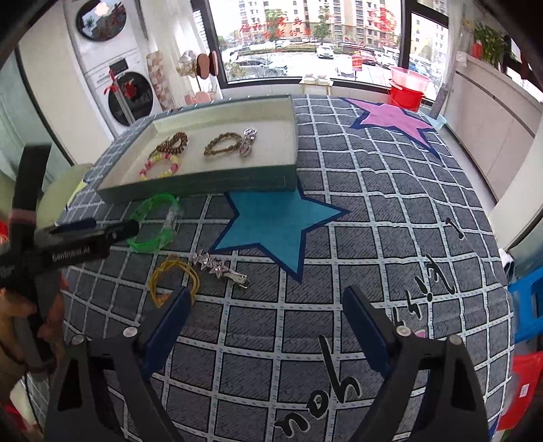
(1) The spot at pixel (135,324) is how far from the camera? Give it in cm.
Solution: 15.2 cm
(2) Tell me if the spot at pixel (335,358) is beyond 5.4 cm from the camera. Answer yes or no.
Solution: Yes
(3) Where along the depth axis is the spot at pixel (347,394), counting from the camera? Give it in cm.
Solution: 10.7 cm
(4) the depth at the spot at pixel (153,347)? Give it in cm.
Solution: 6.1 cm
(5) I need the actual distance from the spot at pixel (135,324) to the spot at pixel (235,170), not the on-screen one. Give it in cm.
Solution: 17.7 cm
